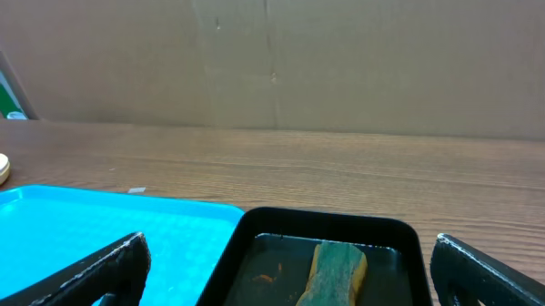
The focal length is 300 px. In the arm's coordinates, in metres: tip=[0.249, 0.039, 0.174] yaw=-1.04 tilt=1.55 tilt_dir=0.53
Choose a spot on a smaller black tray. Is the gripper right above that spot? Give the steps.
Smaller black tray: pixel (261, 270)
Where the gripper would land: below the picture
Offset right in the picture ≈ -0.037 m
Offset up in the picture ≈ 0.148 m
Picture right, in the arm's axes = (cos(yaw), sin(yaw)) = (cos(-1.04), sin(-1.04)) = (0.506, -0.862)
Picture up, in the arm's axes = (-sin(yaw), cos(yaw)) = (0.862, 0.506)
Move = offset right × picture right + offset up × picture up = -0.037 × (0.506, -0.862) + 0.148 × (0.862, 0.506) = (0.109, 0.107) m
Goal = tip + move = (0.249, 0.039) + (0.109, 0.107) = (0.358, 0.146) m
Length of the move = √(0.109² + 0.107²) = 0.153 m
Lined up (within 0.02 m)? 0.153 ≥ 0.02, so no
